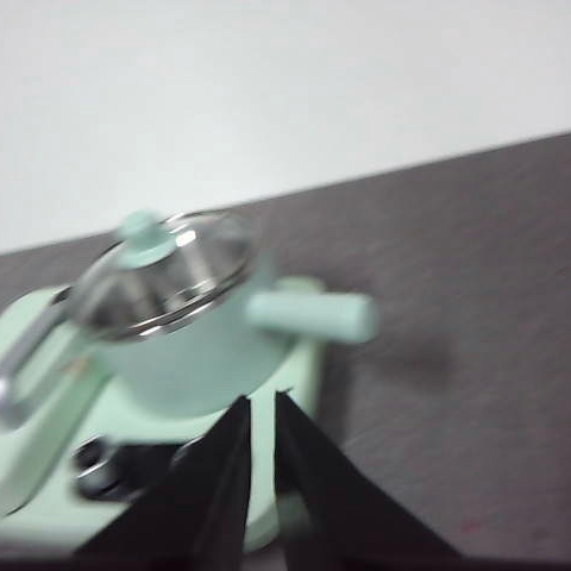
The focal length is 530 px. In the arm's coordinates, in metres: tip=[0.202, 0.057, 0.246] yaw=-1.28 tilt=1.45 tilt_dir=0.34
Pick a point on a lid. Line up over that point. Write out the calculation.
Lid: at (170, 267)
Spot straight below the gripper: below the image
Error right in the image ≈ -0.095 m
Error up in the image ≈ 0.260 m
Image right, in the arm's axes = (cos(yaw), sin(yaw)) = (cos(-1.28), sin(-1.28)) = (0.287, -0.958)
Image up, in the arm's axes = (-sin(yaw), cos(yaw)) = (0.958, 0.287)
Move = error right * image right + error up * image up = -0.095 * (0.287, -0.958) + 0.260 * (0.958, 0.287) = (0.222, 0.166) m
New position = tip + move = (0.202, 0.057) + (0.222, 0.166) = (0.424, 0.223) m
Distance to move = sqrt(0.222^2 + 0.166^2) = 0.277 m
Lined up before the move (within 0.02 m)? 0.277 >= 0.02, so no
